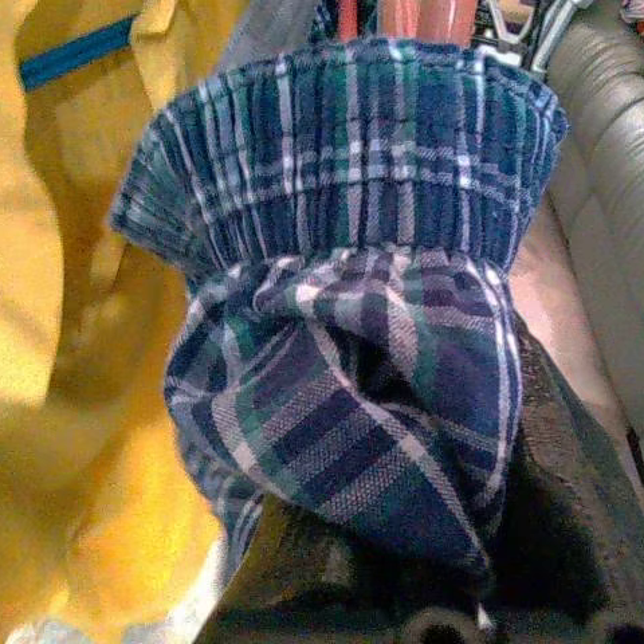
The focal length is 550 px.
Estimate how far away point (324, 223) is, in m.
0.077
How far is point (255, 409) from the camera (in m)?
0.062
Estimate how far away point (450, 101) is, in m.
0.074
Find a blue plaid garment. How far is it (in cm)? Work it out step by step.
Position in the image: (338, 195)
Edges: (285, 497), (360, 41)
Apparent size = √((360 − 285)² + (497 − 41)²) = 462 px
Physical size ≈ 5.9 cm
Distance = focal length × physical size / apparent size = 550 × 5.9 / 462 = 7.0 cm
